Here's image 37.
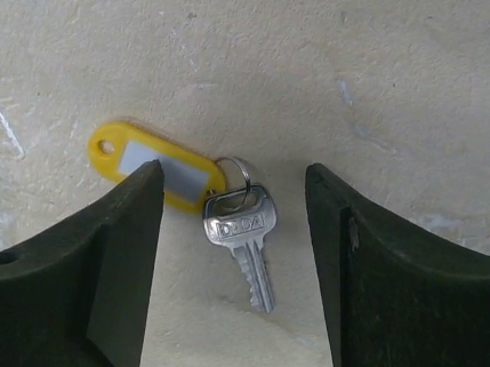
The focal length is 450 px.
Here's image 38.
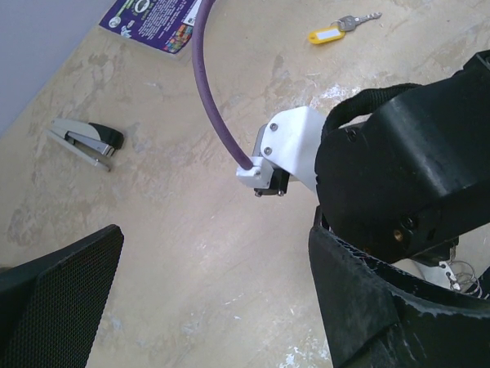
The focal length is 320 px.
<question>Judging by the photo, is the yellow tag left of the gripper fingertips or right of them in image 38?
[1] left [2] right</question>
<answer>[2]</answer>
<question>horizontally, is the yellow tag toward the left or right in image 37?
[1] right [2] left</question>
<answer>[2]</answer>
